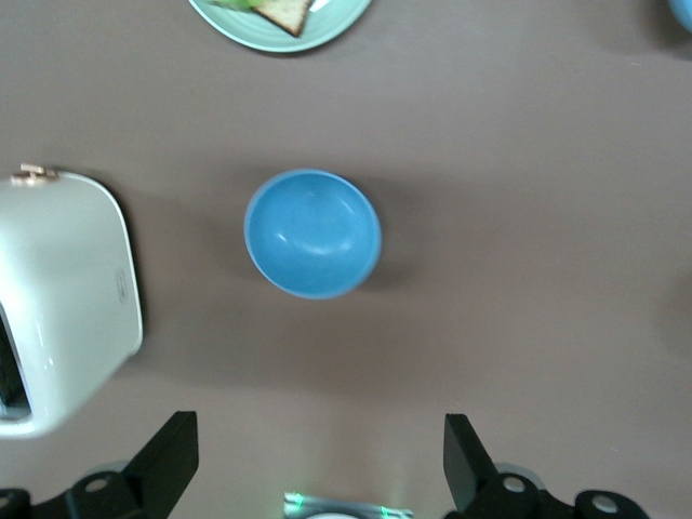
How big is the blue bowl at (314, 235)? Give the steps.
Actual span ≈ 13.6 cm
Edges: (244, 234), (380, 234)
Span in the image = 380 - 244 = 136 px
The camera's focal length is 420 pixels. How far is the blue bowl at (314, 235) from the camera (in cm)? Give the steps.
Distance from the camera = focal length × actual span / span in the image = 420 × 13.6 / 136 = 42.0 cm
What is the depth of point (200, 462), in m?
0.626
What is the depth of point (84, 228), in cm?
41.0
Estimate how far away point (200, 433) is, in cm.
60.3
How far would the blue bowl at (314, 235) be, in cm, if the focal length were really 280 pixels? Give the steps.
Distance from the camera = focal length × actual span / span in the image = 280 × 13.6 / 136 = 28.0 cm
